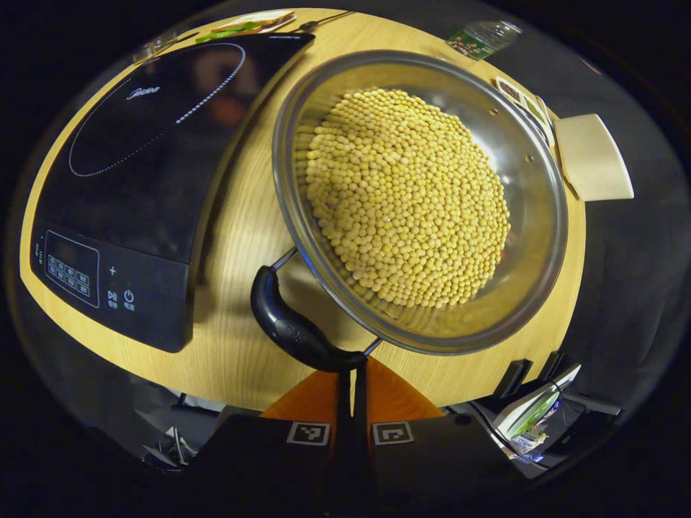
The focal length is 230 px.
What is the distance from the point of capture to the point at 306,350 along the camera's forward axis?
11.1 cm

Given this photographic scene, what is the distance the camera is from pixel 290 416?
0.240 feet

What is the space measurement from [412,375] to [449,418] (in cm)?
17.3

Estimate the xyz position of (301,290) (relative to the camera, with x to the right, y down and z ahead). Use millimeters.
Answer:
(-36, 29, 184)

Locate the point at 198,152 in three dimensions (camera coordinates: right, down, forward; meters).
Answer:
(-0.103, -0.085, 0.120)

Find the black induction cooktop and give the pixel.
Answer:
(155, 173)

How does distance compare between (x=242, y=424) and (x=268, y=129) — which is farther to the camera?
(x=268, y=129)

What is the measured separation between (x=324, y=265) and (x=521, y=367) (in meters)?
0.365

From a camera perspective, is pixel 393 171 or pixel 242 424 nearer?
pixel 242 424

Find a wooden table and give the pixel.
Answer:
(235, 237)

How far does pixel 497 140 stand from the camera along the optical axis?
18.6 cm

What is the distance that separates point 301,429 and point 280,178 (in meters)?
0.122

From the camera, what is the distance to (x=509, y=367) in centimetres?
25.5

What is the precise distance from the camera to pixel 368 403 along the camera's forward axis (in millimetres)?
84

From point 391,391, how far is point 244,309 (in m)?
0.133

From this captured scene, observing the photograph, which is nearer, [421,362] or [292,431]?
[292,431]

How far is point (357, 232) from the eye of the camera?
0.174 metres

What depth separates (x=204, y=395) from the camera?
0.169 meters

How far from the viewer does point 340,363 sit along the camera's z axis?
0.381ft
